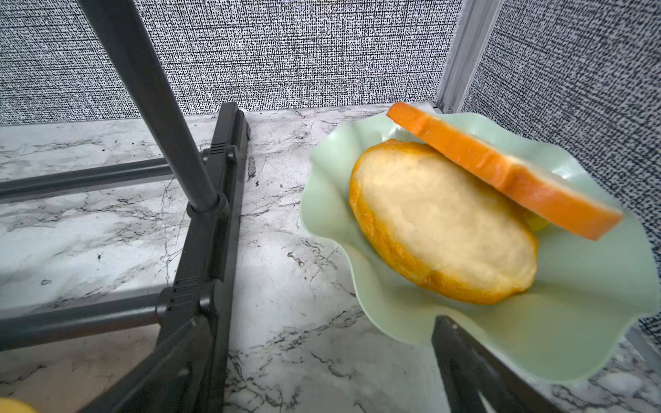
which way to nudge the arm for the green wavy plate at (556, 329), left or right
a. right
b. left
a.
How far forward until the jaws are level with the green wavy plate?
1.5cm
